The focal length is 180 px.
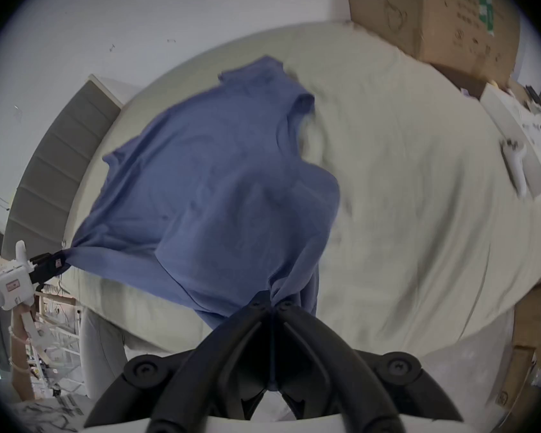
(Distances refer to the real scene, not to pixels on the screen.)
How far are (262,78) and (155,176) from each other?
0.959 ft

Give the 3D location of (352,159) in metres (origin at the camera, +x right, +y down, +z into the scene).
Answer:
(0.103, -0.072, 0.209)

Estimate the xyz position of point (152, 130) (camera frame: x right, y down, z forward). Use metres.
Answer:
(-0.271, -0.199, 0.334)

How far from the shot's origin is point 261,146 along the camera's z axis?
25.1 cm

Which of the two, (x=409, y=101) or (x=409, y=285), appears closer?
(x=409, y=285)

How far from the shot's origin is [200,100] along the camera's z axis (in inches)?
13.40

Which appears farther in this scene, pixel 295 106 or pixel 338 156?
pixel 295 106

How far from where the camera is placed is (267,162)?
0.236 m

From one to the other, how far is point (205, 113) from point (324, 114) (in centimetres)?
22.9

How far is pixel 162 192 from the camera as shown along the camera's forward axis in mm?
276

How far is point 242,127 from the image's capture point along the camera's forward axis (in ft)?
0.903

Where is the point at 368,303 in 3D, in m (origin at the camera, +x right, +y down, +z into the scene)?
(0.095, 0.084, 0.148)

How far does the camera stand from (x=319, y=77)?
0.955 feet

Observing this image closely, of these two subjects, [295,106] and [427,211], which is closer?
[427,211]

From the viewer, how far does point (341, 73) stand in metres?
0.285

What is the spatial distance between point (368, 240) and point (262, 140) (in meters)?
0.196

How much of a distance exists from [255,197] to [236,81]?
306 mm

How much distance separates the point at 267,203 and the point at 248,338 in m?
0.160

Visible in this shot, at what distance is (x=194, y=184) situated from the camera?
0.258m

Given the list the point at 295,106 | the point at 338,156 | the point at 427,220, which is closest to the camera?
the point at 427,220

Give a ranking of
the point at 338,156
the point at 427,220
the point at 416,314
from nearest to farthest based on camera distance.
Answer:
the point at 416,314, the point at 427,220, the point at 338,156

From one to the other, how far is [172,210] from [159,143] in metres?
0.179

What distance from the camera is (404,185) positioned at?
0.587 ft
